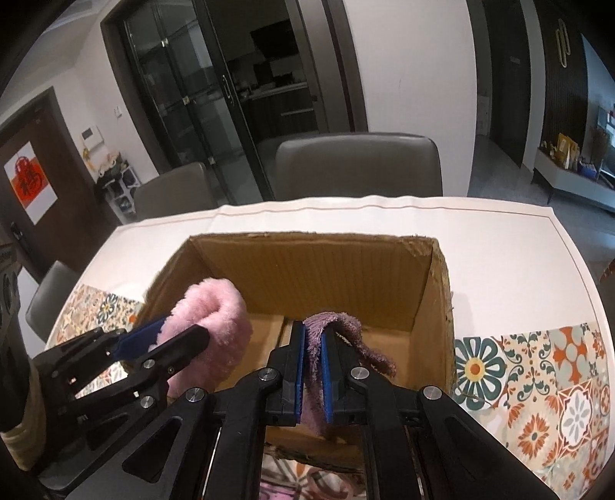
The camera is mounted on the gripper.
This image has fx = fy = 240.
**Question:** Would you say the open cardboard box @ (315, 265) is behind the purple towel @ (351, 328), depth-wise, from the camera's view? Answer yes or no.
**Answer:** Yes

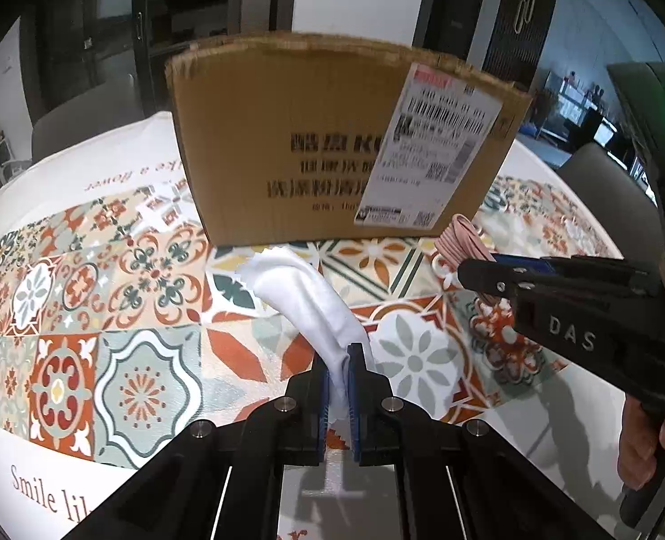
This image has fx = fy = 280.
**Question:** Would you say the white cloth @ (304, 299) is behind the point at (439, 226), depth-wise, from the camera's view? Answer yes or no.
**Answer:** No

